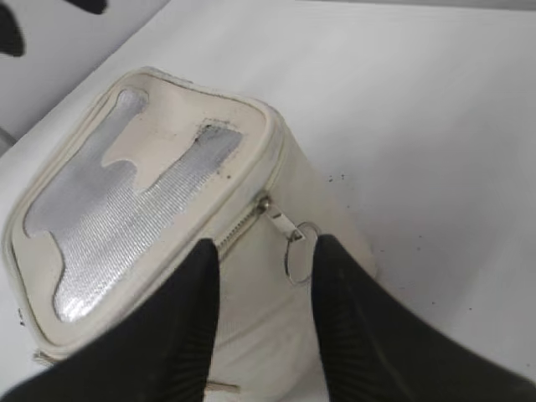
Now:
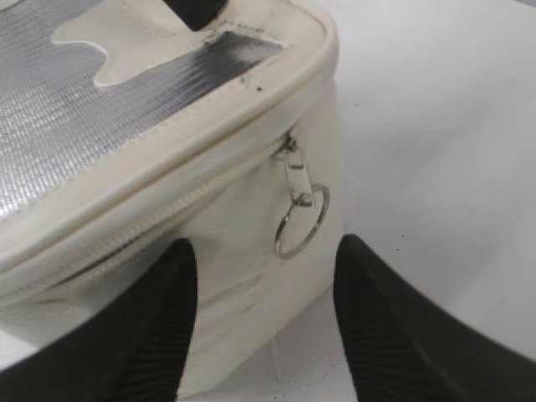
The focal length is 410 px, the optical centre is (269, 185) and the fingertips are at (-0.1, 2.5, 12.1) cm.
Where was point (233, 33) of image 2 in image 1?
[211, 127]
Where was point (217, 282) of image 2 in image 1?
[257, 309]
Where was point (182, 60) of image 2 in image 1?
[183, 159]
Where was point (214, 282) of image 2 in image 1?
[254, 309]
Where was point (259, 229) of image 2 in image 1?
[272, 269]
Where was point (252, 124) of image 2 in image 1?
[228, 201]
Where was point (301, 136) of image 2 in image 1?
[276, 192]
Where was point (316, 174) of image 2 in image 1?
[309, 214]
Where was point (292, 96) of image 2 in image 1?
[249, 175]
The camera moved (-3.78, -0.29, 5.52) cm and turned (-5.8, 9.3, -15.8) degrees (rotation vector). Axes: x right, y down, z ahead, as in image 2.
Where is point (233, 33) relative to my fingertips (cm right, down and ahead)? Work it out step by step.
Same point in image 1: (211, 127)
Lens distortion: small
Corrected for the turn = (211, 127) rotated by (5.8, -9.3, 15.8) degrees = (165, 58)
Parallax in x = 165 - 233 = -68 px
Pixels from centre = 165 - 269 = -104 px
Depth = (focal length * move right - pixels from centre * move ahead) / parallax = (410 * (-3.78) - (-104) * 5.52) / (-68) = (-1549.8 - (-574.08)) / (-68) = -975.72 / (-68) = 14.3 cm
Right of the camera = (x - centre x) * depth / focal length = (233 - 269) * 14.3 / 410 = -1.3 cm
Down from the camera = (y - centre y) * depth / focal length = (33 - 185) * 14.3 / 410 = -5.3 cm
Offset = (right, down, depth) - fingertips = (-1.3, -5.3, 14.3) - (-0.1, 2.5, 12.1) = (-1.2, -7.8, 2.2) cm
Between the fingers? no
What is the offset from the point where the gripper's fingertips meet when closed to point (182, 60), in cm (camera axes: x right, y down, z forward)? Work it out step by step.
Same point in image 1: (183, 159)
Lens distortion: small
Corrected for the turn = (183, 159) rotated by (5.8, -9.3, 15.8) degrees = (127, 82)
Parallax in x = 127 - 182 = -55 px
Pixels from centre = 127 - 269 = -142 px
Depth = (focal length * move right - pixels from centre * move ahead) / parallax = (410 * (-3.78) - (-142) * 5.52) / (-55) = (-1549.8 - (-783.84)) / (-55) = -765.96 / (-55) = 13.9 cm
Right of the camera = (x - centre x) * depth / focal length = (182 - 269) * 13.9 / 410 = -2.9 cm
Down from the camera = (y - centre y) * depth / focal length = (60 - 185) * 13.9 / 410 = -4.2 cm
Offset = (right, down, depth) - fingertips = (-2.9, -4.2, 13.9) - (-0.1, 2.5, 12.1) = (-2.8, -6.7, 1.8) cm
Between the fingers? no
